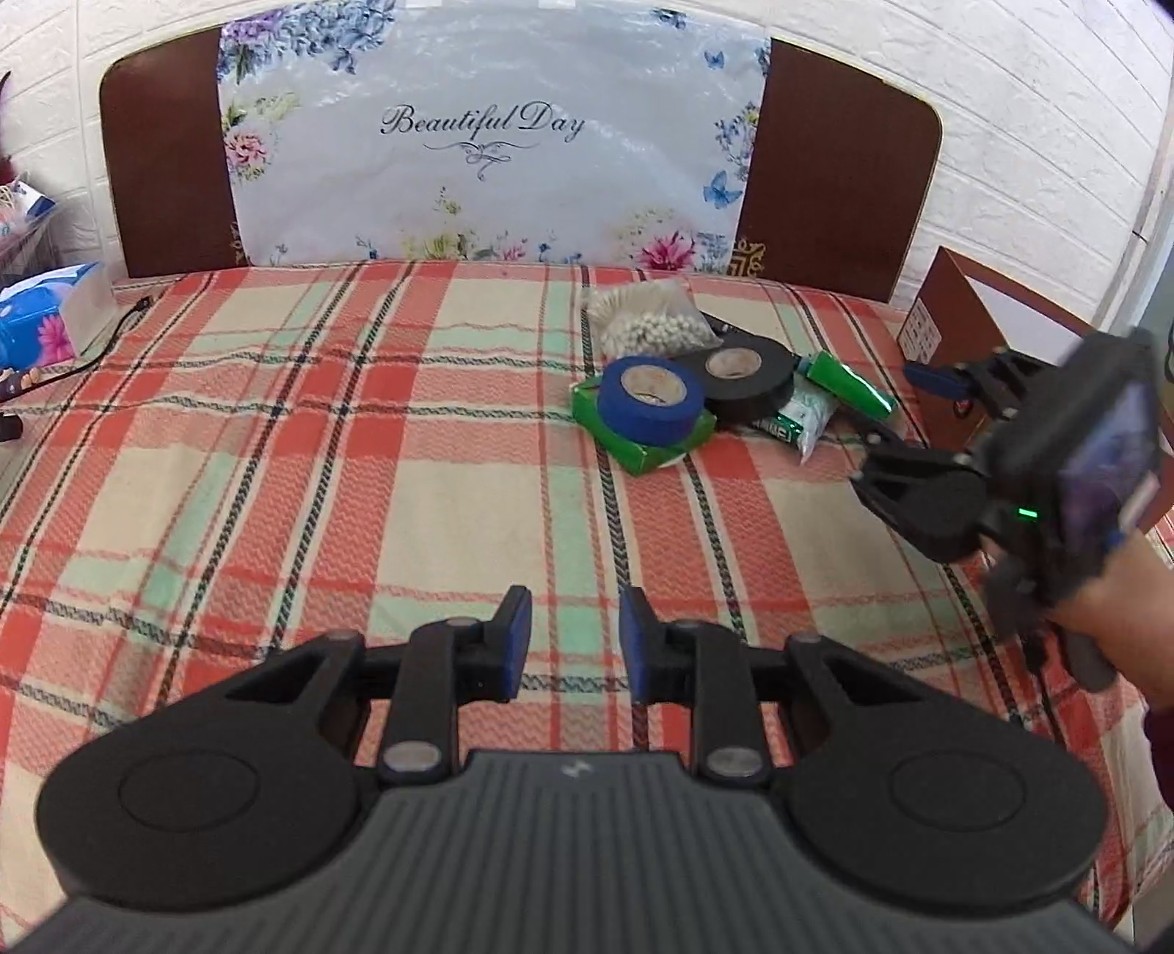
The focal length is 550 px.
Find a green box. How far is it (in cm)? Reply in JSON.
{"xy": [637, 459], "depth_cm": 28.1}
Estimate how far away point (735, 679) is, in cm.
8.1
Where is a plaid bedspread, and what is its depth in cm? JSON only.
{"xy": [295, 455], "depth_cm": 27.2}
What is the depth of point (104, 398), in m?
0.282
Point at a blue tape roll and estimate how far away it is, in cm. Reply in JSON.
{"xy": [654, 402], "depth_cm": 27.5}
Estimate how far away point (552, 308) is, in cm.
39.2
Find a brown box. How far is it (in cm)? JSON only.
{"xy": [968, 310], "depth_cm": 30.7}
